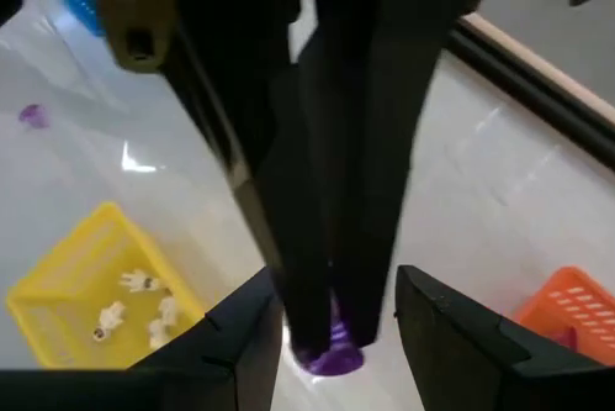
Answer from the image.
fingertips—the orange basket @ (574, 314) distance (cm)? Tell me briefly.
25cm from the fingertips.
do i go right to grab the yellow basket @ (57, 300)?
no
